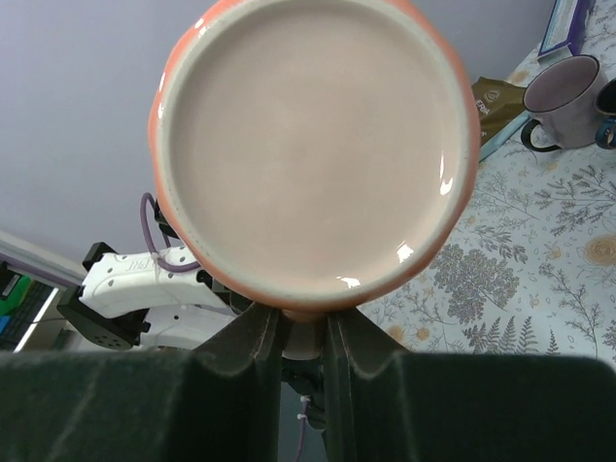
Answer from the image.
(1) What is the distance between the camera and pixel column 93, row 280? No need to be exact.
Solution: Roughly 17 in.
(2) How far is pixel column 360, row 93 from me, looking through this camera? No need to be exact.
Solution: Maybe 3 in.
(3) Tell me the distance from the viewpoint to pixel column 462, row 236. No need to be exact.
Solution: The camera is 23 in from pixel column 462, row 236.
